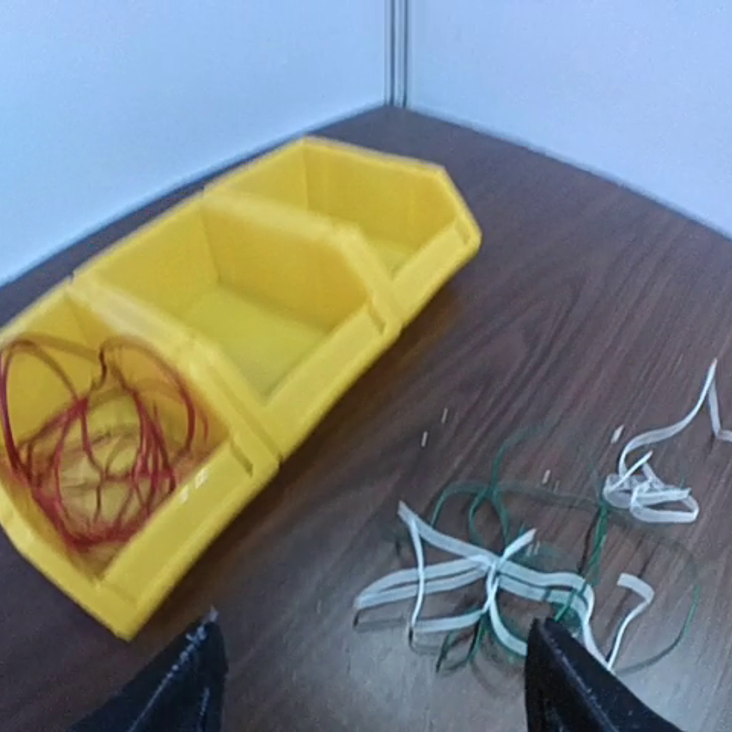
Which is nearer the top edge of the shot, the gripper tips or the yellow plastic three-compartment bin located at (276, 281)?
the yellow plastic three-compartment bin located at (276, 281)
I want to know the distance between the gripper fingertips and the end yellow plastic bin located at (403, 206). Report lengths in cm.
36.4 cm
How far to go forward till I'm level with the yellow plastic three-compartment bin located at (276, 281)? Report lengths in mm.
290 mm
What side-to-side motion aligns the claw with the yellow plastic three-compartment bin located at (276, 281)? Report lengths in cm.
7.0 cm left
